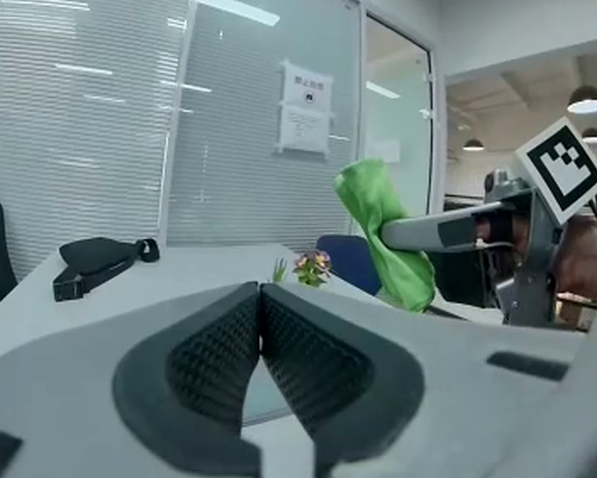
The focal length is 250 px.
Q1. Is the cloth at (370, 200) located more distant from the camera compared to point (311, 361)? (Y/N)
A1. Y

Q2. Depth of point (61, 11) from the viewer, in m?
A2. 0.488 meters

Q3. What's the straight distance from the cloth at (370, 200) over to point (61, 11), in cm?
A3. 137.7 centimeters

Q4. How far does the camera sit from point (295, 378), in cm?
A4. 9.9 centimeters

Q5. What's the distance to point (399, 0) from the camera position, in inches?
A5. 58.2 inches

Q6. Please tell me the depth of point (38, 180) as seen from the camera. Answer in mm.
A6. 688 millimeters

